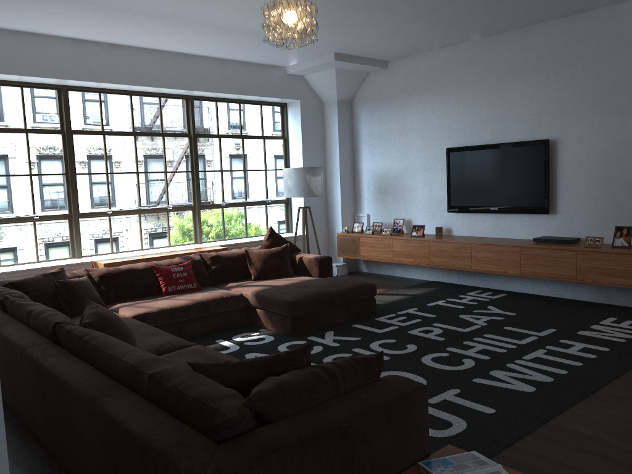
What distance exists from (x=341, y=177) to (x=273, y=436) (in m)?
6.47

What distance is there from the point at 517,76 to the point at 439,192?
1691 millimetres

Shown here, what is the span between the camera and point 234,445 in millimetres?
1751

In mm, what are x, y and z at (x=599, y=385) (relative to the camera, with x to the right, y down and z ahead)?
(1820, 953, 3513)

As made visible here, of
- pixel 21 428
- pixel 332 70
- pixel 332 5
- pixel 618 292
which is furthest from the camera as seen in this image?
pixel 332 70

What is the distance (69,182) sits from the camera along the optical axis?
6137 millimetres

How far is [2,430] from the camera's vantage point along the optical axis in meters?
1.14

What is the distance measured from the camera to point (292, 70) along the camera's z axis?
7544mm

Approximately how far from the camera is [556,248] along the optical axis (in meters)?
5.57

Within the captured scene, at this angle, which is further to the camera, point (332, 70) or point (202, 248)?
point (332, 70)

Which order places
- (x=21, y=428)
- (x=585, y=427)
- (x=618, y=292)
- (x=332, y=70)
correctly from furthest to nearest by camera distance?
(x=332, y=70)
(x=618, y=292)
(x=21, y=428)
(x=585, y=427)

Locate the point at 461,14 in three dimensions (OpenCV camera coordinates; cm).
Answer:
(146, -223, 549)

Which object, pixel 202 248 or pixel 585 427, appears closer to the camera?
pixel 585 427

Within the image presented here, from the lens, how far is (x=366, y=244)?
755 centimetres

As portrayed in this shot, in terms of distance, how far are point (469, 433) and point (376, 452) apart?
1.14m

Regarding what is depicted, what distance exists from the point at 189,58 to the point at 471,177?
3722mm

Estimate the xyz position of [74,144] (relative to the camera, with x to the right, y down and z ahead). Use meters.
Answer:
(-2.72, -1.04, 6.16)

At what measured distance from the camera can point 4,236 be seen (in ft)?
18.9

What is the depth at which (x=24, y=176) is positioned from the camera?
5840 mm

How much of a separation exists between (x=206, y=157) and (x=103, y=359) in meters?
5.03

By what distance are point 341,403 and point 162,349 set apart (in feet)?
6.14

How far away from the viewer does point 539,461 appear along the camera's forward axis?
8.64 ft

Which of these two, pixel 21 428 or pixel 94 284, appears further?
pixel 94 284
